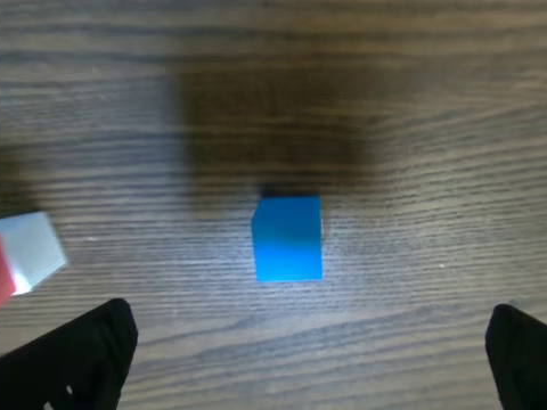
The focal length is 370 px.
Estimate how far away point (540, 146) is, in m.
0.154
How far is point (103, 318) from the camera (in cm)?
8.7
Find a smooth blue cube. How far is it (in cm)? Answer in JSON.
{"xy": [286, 218], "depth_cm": 14.0}
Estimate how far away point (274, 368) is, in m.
0.191
